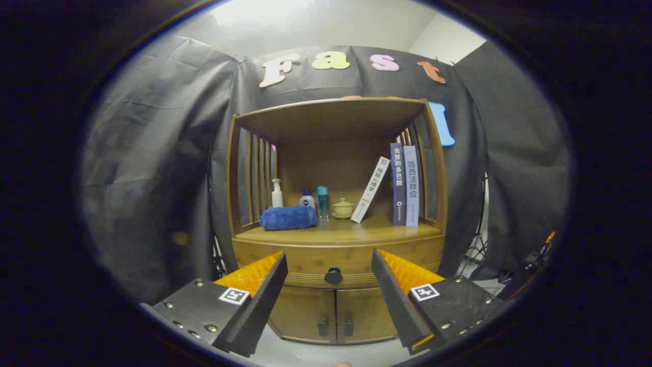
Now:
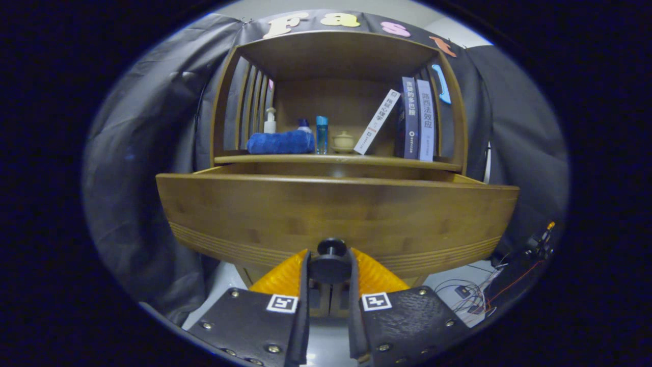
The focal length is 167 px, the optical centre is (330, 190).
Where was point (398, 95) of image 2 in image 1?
[387, 162]
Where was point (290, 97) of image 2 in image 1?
[291, 162]
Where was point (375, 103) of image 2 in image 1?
[369, 164]
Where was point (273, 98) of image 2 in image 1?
[277, 161]
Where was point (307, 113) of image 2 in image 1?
[309, 179]
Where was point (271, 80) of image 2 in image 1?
[272, 145]
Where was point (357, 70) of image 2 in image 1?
[349, 133]
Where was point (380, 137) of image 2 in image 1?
[376, 196]
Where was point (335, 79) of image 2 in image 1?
[331, 141]
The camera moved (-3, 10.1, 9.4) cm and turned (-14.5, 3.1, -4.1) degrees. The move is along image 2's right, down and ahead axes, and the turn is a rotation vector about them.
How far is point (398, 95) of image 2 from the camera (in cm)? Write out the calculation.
In image 1: (387, 162)
Lens distortion: too large to triangulate
Depth by eye ~ 37.6 cm
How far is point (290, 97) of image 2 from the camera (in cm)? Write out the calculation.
In image 1: (291, 162)
Lens distortion: too large to triangulate
Depth by eye ~ 56.6 cm
